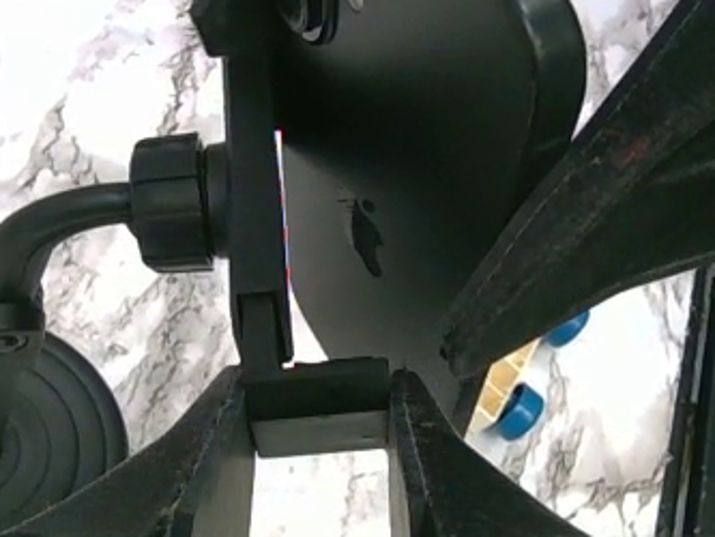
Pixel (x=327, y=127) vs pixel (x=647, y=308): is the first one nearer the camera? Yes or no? Yes.
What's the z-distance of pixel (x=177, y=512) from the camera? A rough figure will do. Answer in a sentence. It's 8 cm away.
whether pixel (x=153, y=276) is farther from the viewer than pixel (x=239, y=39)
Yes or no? Yes.
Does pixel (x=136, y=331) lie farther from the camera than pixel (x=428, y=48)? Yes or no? Yes.
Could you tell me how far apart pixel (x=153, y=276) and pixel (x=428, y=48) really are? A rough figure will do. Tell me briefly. 27 cm or so.
